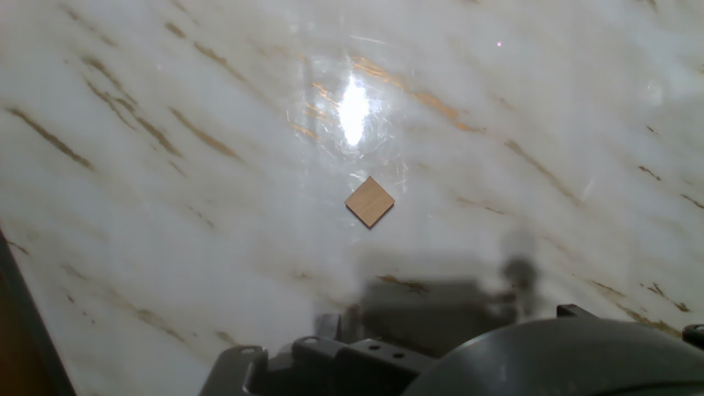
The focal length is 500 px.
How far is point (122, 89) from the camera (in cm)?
42.7
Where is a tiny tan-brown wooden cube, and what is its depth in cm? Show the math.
Location: (370, 201)
Edge pixels: (356, 215), (383, 189)
Size in pixels = sqrt((383 - 356)^2 + (215 - 189)^2) = 37 px
True size: about 3.2 cm
Depth = focal length * true size / size in pixels = 500 * 3.2 / 37 = 43.2 cm
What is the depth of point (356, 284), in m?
0.431
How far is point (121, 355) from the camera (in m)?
0.433
